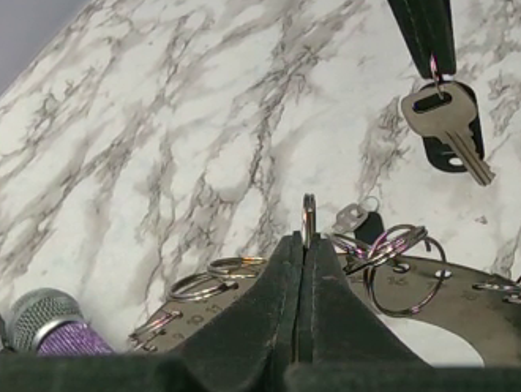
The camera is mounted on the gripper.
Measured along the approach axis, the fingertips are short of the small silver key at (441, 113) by seven centimetres.
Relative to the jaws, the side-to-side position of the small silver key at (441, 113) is four centimetres to the right.
